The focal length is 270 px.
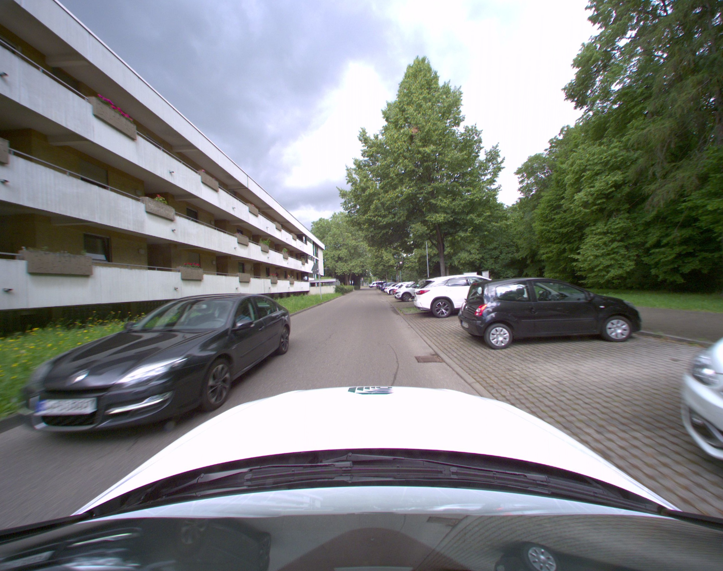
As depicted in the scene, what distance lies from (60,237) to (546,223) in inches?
1269

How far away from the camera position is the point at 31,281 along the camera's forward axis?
732 cm

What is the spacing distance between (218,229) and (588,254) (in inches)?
882

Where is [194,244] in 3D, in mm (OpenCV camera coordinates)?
(-9084, -2063, 14308)

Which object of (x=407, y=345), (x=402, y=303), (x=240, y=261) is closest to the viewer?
(x=407, y=345)

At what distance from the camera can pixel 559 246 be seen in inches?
950

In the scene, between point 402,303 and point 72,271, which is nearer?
point 72,271

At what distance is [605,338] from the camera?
18.4 ft

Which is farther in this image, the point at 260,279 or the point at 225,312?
the point at 260,279

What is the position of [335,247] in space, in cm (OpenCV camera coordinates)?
(-861, -1004, 7569)

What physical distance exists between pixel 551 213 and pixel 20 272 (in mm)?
32212

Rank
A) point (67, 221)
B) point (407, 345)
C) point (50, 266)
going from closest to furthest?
point (407, 345) < point (50, 266) < point (67, 221)

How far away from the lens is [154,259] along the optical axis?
1455 cm

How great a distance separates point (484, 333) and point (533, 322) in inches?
39.6

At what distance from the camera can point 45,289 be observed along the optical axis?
7640 mm

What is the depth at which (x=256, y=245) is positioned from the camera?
26333 millimetres

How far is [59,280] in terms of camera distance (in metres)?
7.99

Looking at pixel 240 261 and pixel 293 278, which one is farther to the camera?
pixel 293 278

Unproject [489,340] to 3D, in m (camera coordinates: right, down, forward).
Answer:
(2.61, 1.19, 5.73)

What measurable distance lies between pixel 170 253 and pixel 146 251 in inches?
62.5

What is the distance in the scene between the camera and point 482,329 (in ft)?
19.0

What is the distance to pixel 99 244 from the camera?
1106 centimetres

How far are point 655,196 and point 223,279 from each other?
2310 cm
